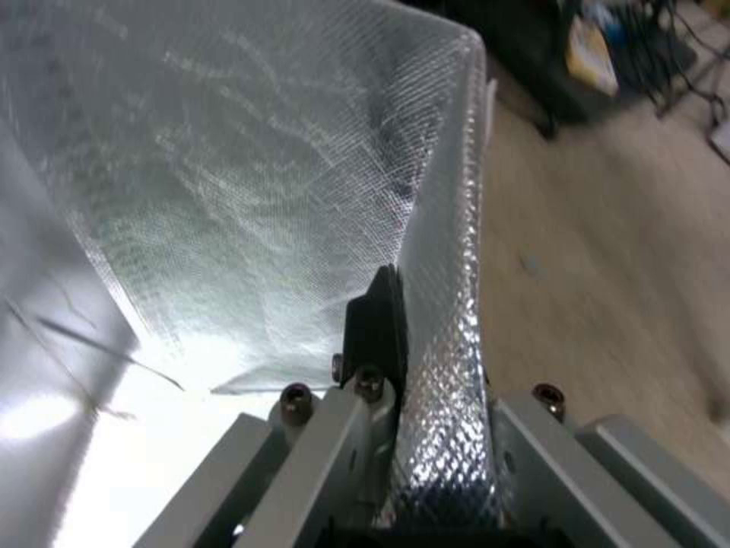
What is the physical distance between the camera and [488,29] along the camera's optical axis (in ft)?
2.456

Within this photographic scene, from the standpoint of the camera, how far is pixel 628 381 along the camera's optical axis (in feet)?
1.583

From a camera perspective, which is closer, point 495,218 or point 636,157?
point 495,218

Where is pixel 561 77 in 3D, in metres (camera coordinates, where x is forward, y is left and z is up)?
(0.693, -0.368, 0.279)

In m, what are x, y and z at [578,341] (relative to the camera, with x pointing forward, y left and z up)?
(0.492, -0.283, -0.066)

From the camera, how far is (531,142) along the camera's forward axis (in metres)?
0.700

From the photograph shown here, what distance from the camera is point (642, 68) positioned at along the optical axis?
0.816 meters

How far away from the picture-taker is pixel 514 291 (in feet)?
1.649

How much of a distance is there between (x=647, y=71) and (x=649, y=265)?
0.413 metres

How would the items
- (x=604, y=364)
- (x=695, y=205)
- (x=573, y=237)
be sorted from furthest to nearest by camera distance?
(x=695, y=205) > (x=573, y=237) > (x=604, y=364)

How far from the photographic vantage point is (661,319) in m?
0.561

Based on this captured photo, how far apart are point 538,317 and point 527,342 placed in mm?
43

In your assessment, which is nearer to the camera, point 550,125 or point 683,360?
point 683,360

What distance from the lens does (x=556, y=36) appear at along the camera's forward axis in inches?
28.34

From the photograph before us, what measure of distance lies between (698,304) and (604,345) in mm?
248

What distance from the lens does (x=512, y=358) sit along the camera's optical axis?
1.464 feet

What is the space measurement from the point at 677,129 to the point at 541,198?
0.593 metres

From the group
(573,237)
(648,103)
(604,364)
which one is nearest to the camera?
(604,364)

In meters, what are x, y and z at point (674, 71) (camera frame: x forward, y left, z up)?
(0.895, -0.750, 0.371)

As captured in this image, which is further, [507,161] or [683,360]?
[507,161]

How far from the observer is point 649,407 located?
1.544 ft

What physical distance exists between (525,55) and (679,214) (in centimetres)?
38.7

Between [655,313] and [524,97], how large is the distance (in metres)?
0.396
